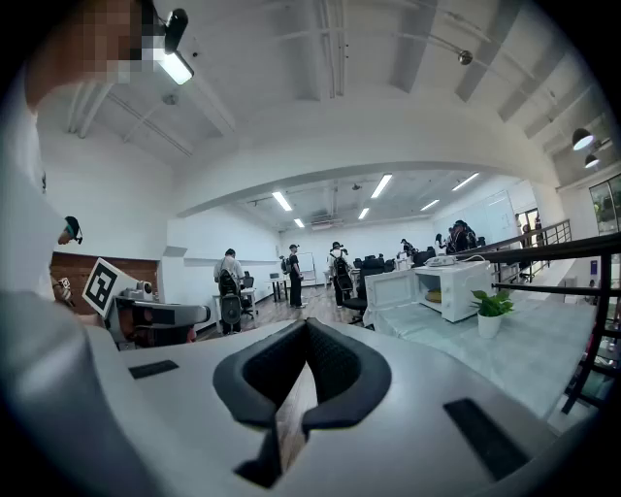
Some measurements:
Of the container seen at (434, 295) and the spot at pixel (338, 128), the one in front from the camera's view is the container seen at (434, 295).
The z-distance from the camera to the spot at pixel (390, 160) is 146 cm.
The spot at pixel (347, 228) sits 569 cm from the camera.
Looking through the camera, the spot at pixel (392, 236) is about 542 cm away.
Of the spot at pixel (377, 185) and the spot at pixel (309, 276), the shallower in depth is the spot at pixel (377, 185).
In camera coordinates, the spot at pixel (219, 138) has a depth of 188 cm.
